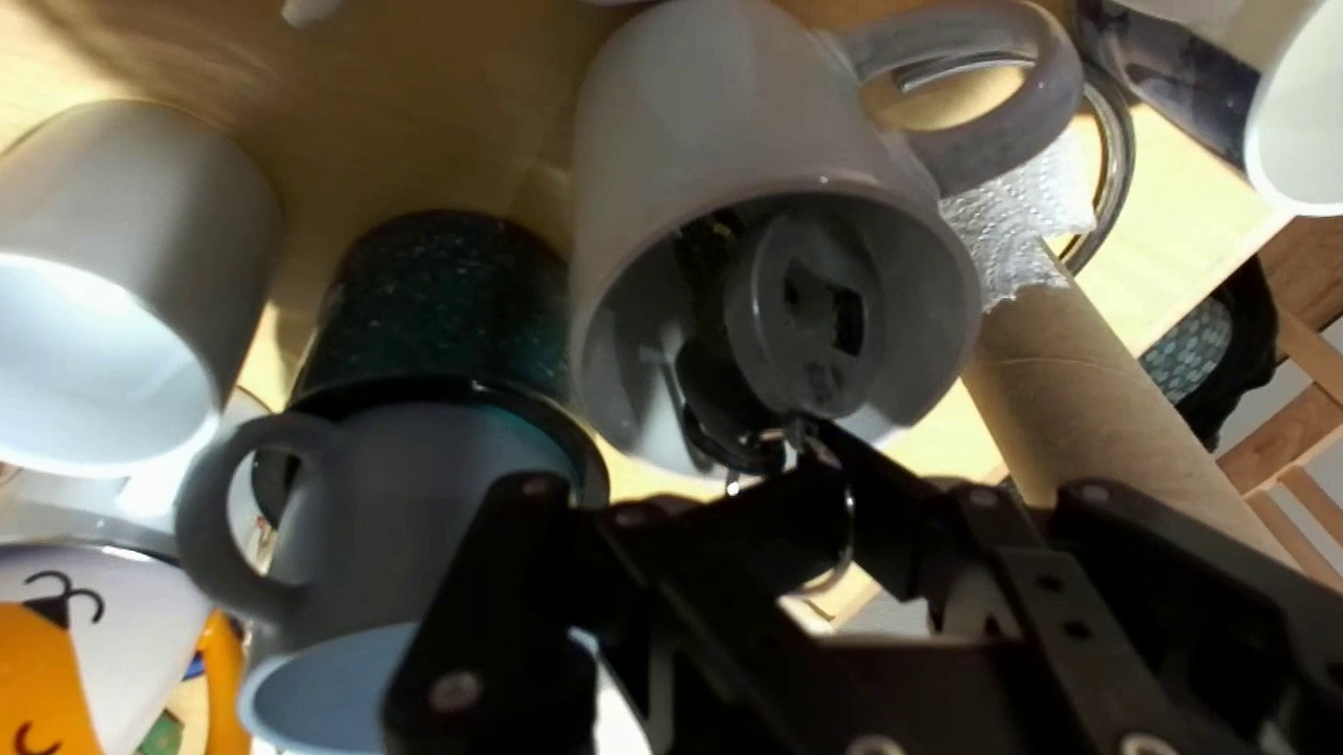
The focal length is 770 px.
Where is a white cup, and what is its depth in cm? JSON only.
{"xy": [137, 197], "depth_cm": 20.1}
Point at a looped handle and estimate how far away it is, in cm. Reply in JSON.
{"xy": [967, 153], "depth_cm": 16.0}
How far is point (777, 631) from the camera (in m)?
0.085
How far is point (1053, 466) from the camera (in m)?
0.200
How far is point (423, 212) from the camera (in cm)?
26.5
